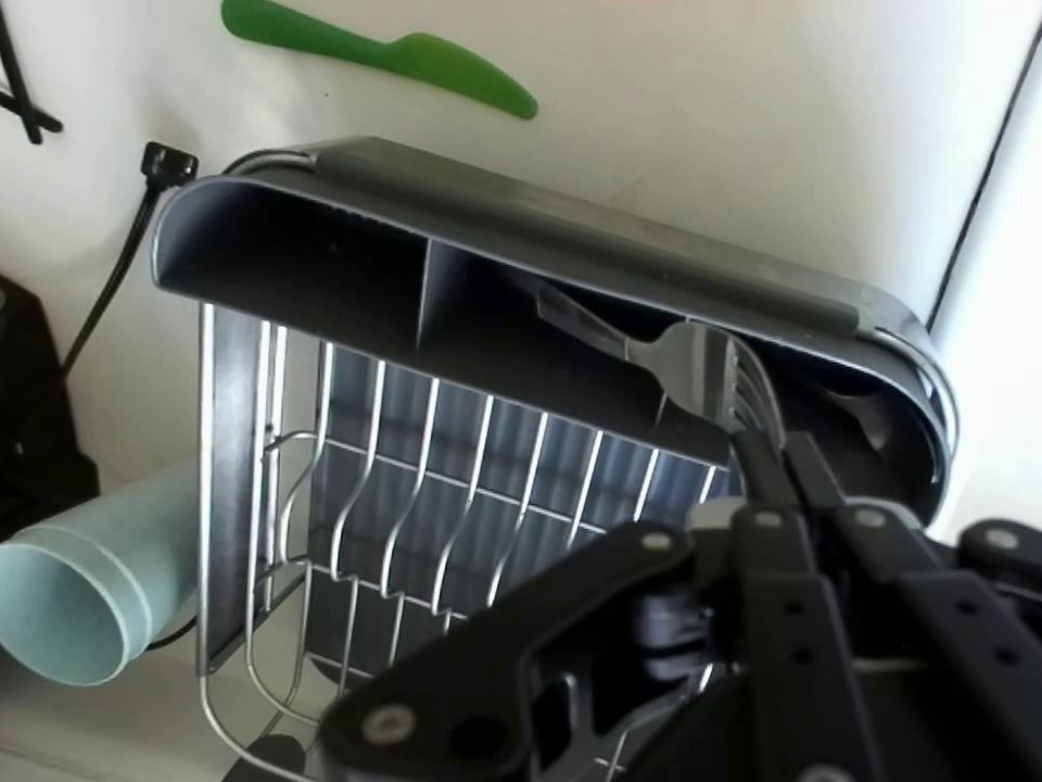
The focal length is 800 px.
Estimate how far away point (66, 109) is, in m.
0.464
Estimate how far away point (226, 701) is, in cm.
50.1
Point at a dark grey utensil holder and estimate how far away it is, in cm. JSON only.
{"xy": [435, 289], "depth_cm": 29.9}
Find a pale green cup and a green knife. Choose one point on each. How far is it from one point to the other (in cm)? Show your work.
Pale green cup: at (71, 596), depth ≈ 44.2 cm
Green knife: at (386, 55), depth ≈ 41.2 cm
Difference across the image ≈ 34.1 cm
Depth difference = 44.2 - 41.2 = 3.0 cm
Distance = sqrt(difference across the image^2 + depth difference^2) = sqrt(34.1^2 + 3.0^2) = 34.2 cm
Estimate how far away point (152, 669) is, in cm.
57.3
